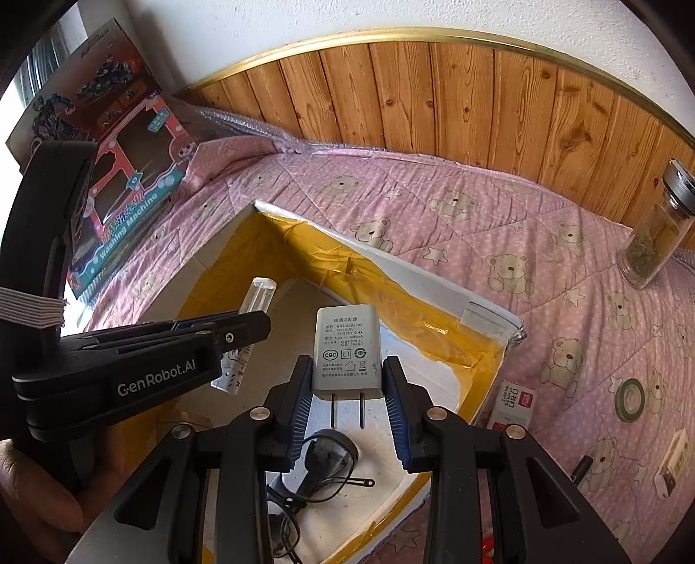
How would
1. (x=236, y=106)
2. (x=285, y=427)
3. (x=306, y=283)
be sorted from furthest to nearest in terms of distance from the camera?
1. (x=236, y=106)
2. (x=306, y=283)
3. (x=285, y=427)

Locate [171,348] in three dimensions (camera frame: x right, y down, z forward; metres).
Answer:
(-0.059, 0.018, 0.075)

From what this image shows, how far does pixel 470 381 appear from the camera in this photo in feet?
0.592

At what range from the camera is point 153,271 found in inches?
15.60

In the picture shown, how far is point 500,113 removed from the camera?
10.75 inches

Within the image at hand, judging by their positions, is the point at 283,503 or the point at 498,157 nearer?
the point at 283,503

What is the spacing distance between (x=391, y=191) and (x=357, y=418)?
0.304 metres

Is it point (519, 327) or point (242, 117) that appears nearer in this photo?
point (519, 327)

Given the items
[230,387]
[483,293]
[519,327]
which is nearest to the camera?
[519,327]

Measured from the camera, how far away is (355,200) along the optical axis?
0.372 meters

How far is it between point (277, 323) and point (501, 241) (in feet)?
0.922

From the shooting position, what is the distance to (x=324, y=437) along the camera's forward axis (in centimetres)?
20.7

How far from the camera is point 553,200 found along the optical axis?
301 millimetres

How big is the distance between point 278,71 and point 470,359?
54.6cm

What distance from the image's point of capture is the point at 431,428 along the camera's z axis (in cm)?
7.3

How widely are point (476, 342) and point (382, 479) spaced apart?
0.138 metres

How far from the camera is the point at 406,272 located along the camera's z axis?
151 mm

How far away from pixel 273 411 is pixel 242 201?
17.57 inches

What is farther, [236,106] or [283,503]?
[236,106]

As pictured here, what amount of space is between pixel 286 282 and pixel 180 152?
0.453 metres

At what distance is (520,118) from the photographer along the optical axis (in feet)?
0.859

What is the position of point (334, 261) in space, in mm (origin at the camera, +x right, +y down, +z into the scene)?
(-10, -25, 202)

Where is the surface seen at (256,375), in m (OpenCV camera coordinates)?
(-0.093, 0.084, 0.256)
